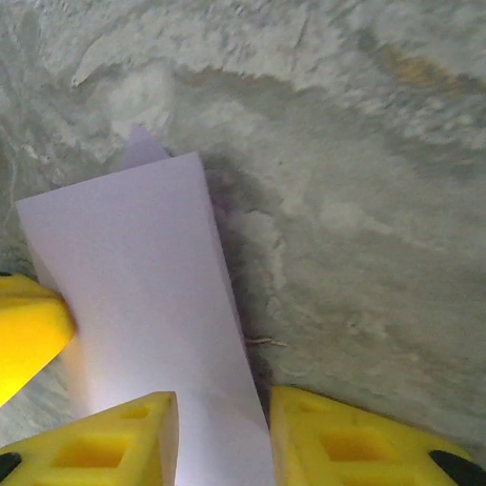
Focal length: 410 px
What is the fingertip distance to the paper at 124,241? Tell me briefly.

Something like 2.0in.

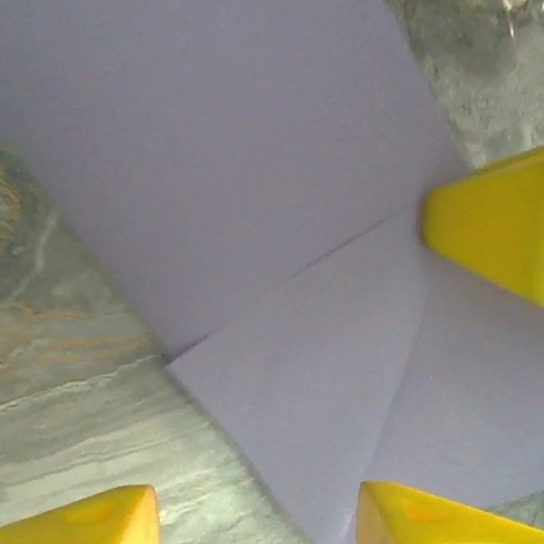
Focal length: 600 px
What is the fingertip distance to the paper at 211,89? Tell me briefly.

Something like 4.3in.

